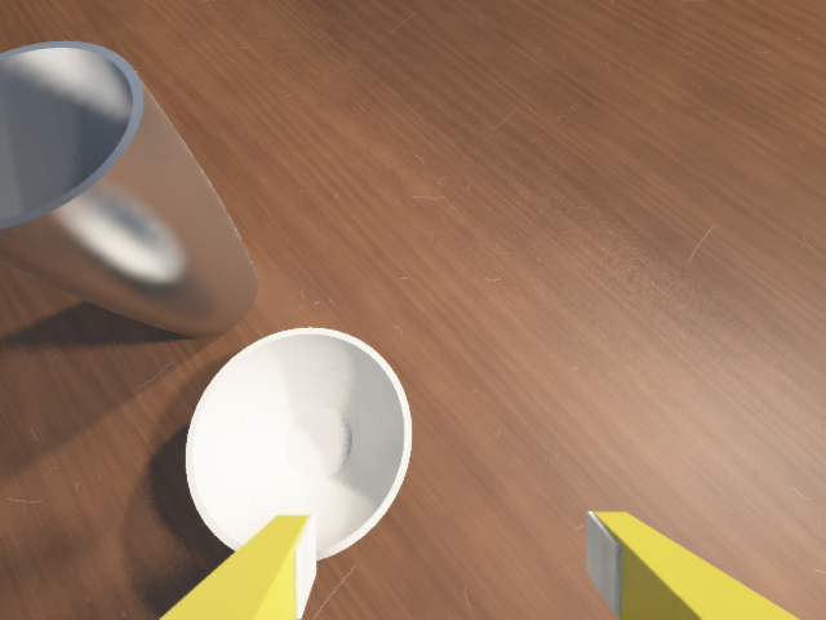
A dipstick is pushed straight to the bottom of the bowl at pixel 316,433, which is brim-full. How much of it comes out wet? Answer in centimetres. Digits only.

3.8

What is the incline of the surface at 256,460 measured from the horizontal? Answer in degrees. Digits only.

45

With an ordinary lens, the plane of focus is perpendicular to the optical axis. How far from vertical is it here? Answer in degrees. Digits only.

68

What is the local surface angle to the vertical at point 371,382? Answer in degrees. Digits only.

38

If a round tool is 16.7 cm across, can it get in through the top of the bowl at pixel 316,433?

no

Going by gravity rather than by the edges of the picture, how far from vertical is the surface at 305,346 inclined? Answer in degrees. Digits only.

32

